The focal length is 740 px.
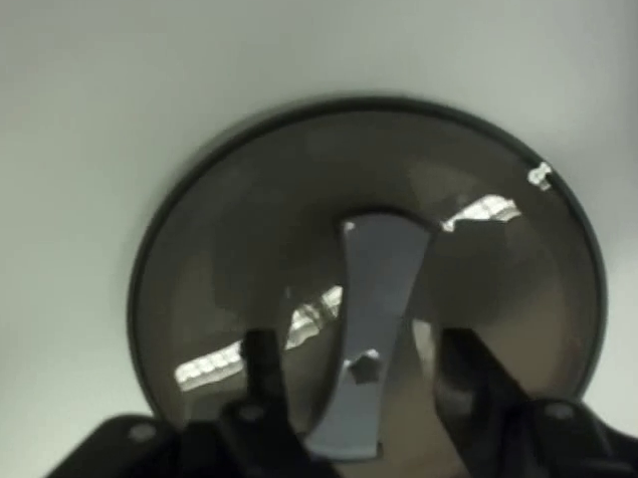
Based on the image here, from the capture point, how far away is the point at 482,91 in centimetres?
16.7

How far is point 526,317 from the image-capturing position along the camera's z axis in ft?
0.59

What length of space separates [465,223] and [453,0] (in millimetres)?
47

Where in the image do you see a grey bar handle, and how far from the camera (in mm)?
(383, 272), 170 mm

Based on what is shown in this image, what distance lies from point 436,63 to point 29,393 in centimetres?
13.1

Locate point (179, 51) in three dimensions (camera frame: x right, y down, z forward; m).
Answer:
(-0.031, -0.041, 0.161)

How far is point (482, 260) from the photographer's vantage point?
0.17 meters

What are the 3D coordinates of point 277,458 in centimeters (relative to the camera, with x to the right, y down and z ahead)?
(-0.6, 3.2, 10.5)

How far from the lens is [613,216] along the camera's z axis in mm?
179

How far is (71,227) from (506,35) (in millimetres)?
106

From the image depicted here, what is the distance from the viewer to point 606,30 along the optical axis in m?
0.16

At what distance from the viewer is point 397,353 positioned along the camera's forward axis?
0.583 ft

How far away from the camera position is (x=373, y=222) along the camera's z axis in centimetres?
16.6

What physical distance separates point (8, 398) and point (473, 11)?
148 mm

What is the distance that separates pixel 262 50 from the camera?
16.2 cm

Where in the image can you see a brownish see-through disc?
(256, 221)
